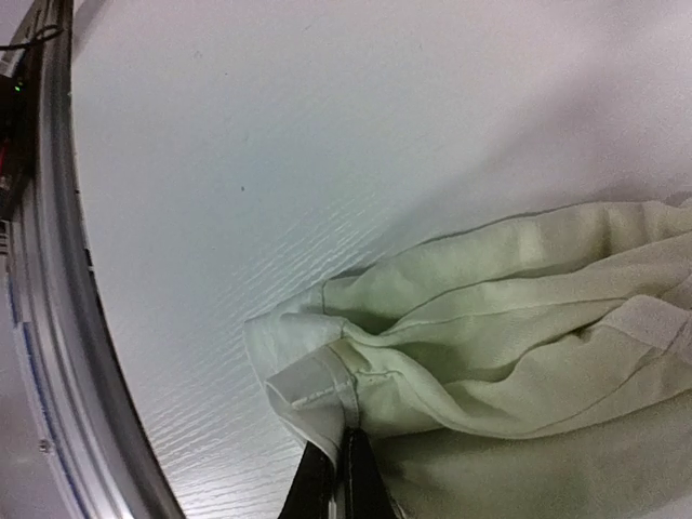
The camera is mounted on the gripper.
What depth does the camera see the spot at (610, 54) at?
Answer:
7.5 centimetres
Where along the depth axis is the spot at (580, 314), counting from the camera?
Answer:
7.1 centimetres
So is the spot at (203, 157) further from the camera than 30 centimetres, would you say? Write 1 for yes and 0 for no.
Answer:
0
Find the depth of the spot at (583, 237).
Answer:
7.3 centimetres
